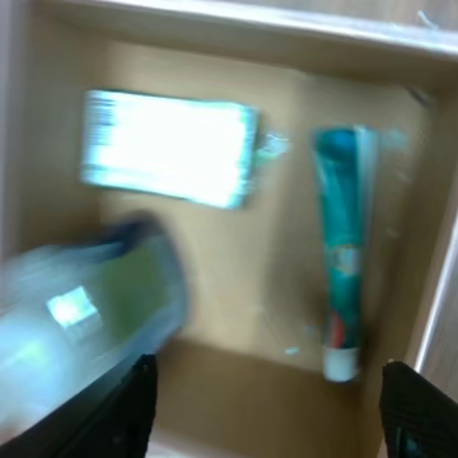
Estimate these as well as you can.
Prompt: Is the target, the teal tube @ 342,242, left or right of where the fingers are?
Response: Right, no doubt.

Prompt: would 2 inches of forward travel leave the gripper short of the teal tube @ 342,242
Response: yep

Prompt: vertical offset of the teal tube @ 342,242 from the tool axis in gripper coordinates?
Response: Move the gripper 1.4 inches down.

